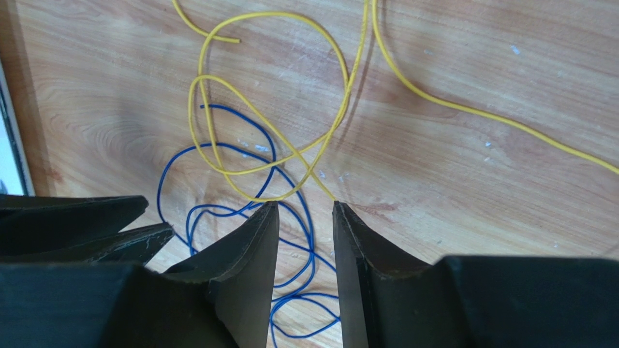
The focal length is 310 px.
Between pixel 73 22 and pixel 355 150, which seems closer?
pixel 355 150

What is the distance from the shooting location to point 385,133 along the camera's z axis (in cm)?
15.5

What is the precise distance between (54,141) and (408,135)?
0.260 metres

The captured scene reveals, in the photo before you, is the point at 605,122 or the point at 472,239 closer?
the point at 605,122

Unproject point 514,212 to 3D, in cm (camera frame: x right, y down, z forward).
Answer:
(10.2, 1.9, 15.0)

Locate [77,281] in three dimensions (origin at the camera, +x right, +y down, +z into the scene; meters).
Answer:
(-0.025, 0.012, 0.033)

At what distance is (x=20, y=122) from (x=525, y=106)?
334 mm

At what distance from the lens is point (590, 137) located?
0.420 feet

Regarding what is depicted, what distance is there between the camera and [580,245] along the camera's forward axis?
0.147 metres

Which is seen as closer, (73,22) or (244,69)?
(244,69)

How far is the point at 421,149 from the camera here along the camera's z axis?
15.2 centimetres

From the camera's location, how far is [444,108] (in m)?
0.141

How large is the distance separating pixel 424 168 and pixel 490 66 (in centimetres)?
5.3

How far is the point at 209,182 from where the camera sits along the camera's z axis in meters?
0.205

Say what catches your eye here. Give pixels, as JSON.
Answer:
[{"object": "yellow cable", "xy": [472, 111]}]

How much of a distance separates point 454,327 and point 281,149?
15.3cm

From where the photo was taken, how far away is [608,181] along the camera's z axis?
0.434 feet

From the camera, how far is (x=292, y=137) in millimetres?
172
